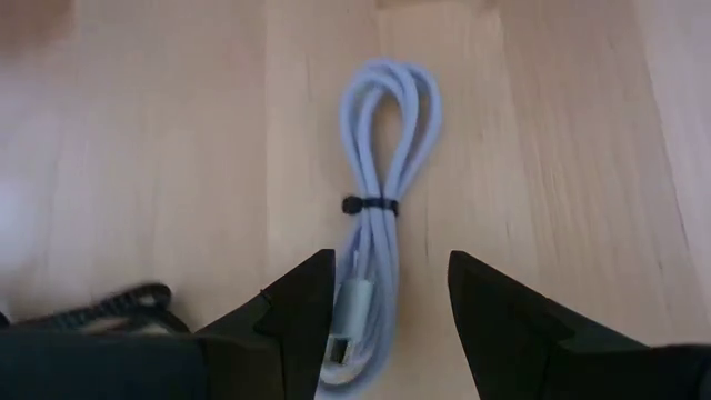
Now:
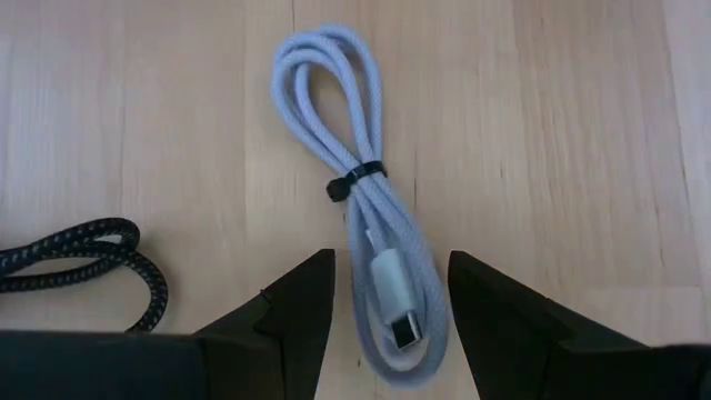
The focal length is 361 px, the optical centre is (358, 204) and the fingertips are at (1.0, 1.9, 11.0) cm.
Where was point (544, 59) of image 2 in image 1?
[542, 121]
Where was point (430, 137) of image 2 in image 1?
[438, 196]
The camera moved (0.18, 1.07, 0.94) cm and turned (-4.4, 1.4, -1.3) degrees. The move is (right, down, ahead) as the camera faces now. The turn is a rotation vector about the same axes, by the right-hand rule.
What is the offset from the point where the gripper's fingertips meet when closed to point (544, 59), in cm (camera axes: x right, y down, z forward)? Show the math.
Match in image 1: (542, 121)
Lens distortion: small
Corrected for the turn = (542, 121) rotated by (4.4, -1.4, 1.3) degrees = (537, 97)
Disparity in y = 97 - 59 = 38 px
Pixels from centre = 97 - 204 = -107 px
Depth = (focal length · move down - pixels from centre · move ahead) / disparity = (361 · 1.07 - (-107) · 0.94) / 38 = (386.27 - (-100.58)) / 38 = 486.85 / 38 = 12.8 cm
Right of the camera = (x - centre x) · depth / focal length = (544 - 358) · 12.8 / 361 = 6.6 cm
Down from the camera = (y - centre y) · depth / focal length = (59 - 204) · 12.8 / 361 = -5.1 cm
Offset = (right, down, depth) - fingertips = (6.6, -5.1, 12.8) - (1.0, 1.9, 11.0) = (5.6, -7.0, 1.8) cm
Between the fingers? no
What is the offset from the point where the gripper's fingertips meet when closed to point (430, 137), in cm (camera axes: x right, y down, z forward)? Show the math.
Match in image 1: (438, 196)
Lens distortion: small
Corrected for the turn = (438, 196) rotated by (4.4, -1.4, 1.3) degrees = (430, 170)
Disparity in y = 170 - 137 = 33 px
Pixels from centre = 170 - 204 = -34 px
Depth = (focal length · move down - pixels from centre · move ahead) / disparity = (361 · 1.07 - (-34) · 0.94) / 33 = (386.27 - (-31.96)) / 33 = 418.23 / 33 = 12.7 cm
Right of the camera = (x - centre x) · depth / focal length = (430 - 358) · 12.7 / 361 = 2.5 cm
Down from the camera = (y - centre y) · depth / focal length = (137 - 204) · 12.7 / 361 = -2.4 cm
Offset = (right, down, depth) - fingertips = (2.5, -2.4, 12.7) - (1.0, 1.9, 11.0) = (1.5, -4.3, 1.7) cm
Between the fingers? no
